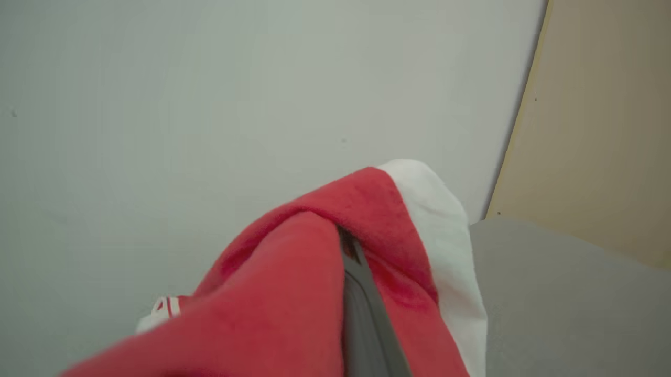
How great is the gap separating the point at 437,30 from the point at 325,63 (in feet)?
1.07

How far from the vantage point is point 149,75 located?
37.4 centimetres

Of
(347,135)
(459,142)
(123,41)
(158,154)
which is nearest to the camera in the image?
(123,41)

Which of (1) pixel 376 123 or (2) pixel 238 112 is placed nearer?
(2) pixel 238 112

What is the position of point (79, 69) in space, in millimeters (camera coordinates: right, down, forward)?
(-350, -191, 331)

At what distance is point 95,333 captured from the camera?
455 mm

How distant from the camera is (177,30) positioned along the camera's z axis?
0.37 m

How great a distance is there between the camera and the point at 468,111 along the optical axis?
74.4 centimetres

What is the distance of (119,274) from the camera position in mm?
445

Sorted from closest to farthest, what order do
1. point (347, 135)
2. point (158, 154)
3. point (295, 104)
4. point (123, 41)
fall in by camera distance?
point (123, 41) < point (158, 154) < point (295, 104) < point (347, 135)

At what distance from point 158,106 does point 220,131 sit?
0.10 metres

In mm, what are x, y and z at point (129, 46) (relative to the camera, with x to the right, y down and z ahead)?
(-294, -231, 351)

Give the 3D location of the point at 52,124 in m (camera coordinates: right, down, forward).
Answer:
(-0.394, -0.117, 0.336)

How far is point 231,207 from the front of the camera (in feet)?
1.67

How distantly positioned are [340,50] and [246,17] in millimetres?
186

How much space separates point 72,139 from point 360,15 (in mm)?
540

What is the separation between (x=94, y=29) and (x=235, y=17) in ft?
0.64

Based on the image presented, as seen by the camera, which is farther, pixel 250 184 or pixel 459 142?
pixel 459 142

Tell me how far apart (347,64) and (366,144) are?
18.0 cm

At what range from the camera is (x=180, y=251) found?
1.596ft

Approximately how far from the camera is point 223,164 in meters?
0.47

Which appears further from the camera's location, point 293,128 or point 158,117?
point 293,128

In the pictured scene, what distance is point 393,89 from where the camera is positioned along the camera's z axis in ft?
1.99
